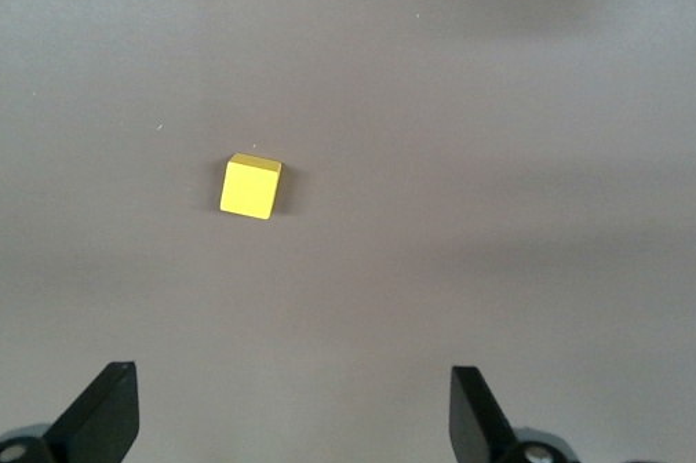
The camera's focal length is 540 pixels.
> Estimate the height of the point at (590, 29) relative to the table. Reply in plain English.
Its height is 0.0 centimetres.
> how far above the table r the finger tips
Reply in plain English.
I'd estimate 40.6 centimetres.
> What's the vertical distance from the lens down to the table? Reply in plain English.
The camera is at 55.1 centimetres.
